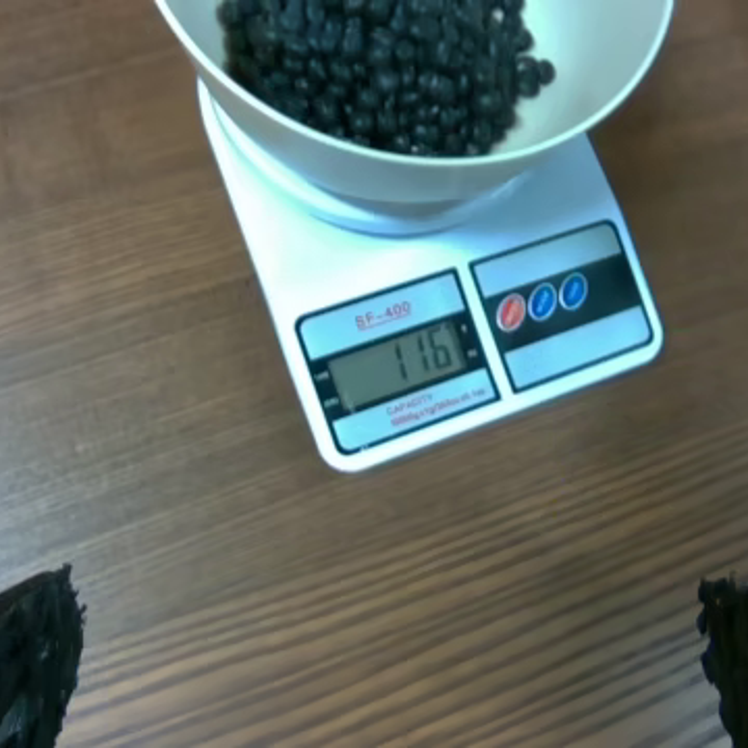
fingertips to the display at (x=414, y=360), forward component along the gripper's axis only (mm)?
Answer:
About 167mm, forward only.
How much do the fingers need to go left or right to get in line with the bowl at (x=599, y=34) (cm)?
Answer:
It's 6.9cm right.
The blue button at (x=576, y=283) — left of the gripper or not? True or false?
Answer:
False
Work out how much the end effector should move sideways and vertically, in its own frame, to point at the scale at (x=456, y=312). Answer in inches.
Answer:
Move the gripper 0.7in right and 0.9in down.
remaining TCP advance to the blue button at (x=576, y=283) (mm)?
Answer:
Roughly 196mm ahead of the tips.
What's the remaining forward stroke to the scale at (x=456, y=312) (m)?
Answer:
Around 0.180m to go.
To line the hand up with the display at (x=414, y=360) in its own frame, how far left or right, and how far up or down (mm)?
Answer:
It's 2mm right and 38mm down.
